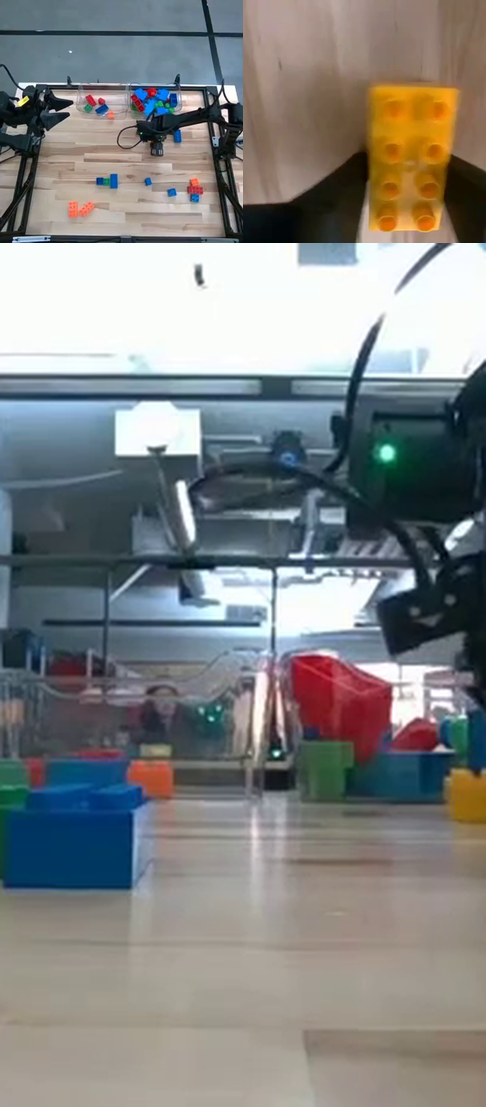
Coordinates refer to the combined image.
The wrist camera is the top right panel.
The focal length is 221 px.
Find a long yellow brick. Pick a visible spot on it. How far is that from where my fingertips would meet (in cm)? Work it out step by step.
Where the fingertips would meet: pixel (404, 159), depth ≈ 10.9 cm
Long yellow brick: pixel (412, 155), depth ≈ 8.7 cm
Ahead = object depth - fingertip depth = 8.7 - 10.9 = -2.2 cm
Right of the fingertips ≈ 0.1 cm
Down from the fingertips ≈ -0.5 cm
Total distance = sqrt(ahead^2 + right^2 + down^2) = sqrt((-2.2)^2 + 0.1^2 + (-0.5)^2) = 2.3 cm
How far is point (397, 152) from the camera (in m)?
0.086
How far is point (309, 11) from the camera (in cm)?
8.2
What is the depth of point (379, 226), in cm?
9.2
